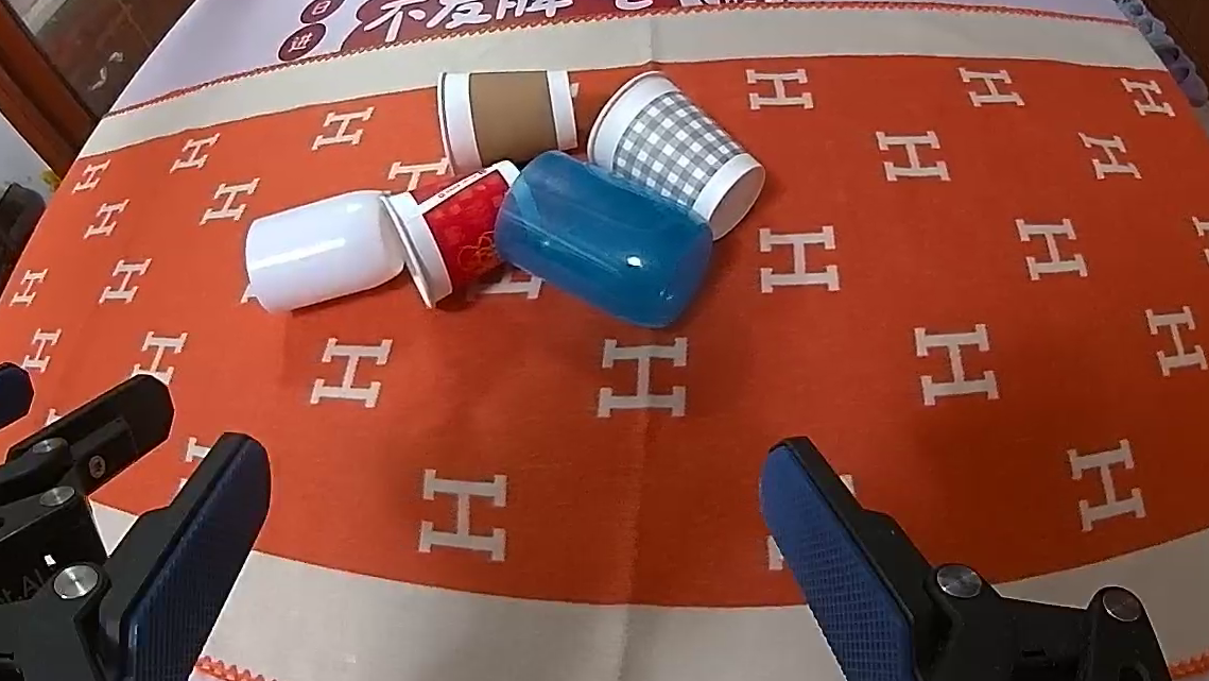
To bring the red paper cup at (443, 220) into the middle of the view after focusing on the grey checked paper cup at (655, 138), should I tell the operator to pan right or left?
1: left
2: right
1
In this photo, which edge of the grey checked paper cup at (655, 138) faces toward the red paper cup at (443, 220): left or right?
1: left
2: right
1
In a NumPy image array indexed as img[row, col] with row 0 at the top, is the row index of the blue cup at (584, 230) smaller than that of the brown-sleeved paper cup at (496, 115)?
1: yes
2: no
2
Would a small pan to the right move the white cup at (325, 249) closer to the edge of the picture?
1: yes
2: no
1
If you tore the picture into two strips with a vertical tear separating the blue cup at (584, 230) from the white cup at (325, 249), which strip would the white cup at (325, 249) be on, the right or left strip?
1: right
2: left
2
